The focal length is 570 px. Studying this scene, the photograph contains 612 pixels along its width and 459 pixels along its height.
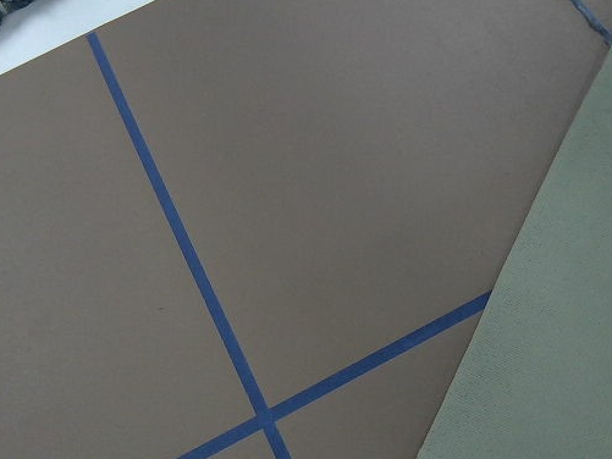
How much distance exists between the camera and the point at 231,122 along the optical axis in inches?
19.59

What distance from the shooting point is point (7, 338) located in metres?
0.451

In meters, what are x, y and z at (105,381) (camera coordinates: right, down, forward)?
(-0.153, 0.117, 0.432)

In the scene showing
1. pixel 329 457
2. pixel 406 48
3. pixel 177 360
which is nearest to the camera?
pixel 329 457

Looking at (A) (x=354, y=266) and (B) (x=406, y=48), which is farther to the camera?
(B) (x=406, y=48)

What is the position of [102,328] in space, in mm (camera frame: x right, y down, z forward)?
(-161, 79, 447)

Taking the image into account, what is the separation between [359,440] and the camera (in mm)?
403

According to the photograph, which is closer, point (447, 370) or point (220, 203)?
point (447, 370)

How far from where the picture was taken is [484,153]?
46.6 centimetres

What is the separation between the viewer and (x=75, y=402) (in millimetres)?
430

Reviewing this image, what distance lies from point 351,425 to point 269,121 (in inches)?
10.18

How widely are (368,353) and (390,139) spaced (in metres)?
0.178

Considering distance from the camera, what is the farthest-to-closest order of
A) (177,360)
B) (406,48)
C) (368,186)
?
(406,48) → (368,186) → (177,360)

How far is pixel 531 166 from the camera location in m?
0.459

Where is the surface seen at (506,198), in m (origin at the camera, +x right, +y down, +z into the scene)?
(0.158, -0.025, 0.452)

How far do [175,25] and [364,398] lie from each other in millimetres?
380

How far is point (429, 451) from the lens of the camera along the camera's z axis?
396 millimetres

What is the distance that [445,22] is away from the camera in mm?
512

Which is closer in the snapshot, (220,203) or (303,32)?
(220,203)

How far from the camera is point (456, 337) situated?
421 mm

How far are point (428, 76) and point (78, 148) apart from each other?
314 mm

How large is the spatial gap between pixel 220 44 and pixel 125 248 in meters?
0.208

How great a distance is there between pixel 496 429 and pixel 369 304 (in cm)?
12.3
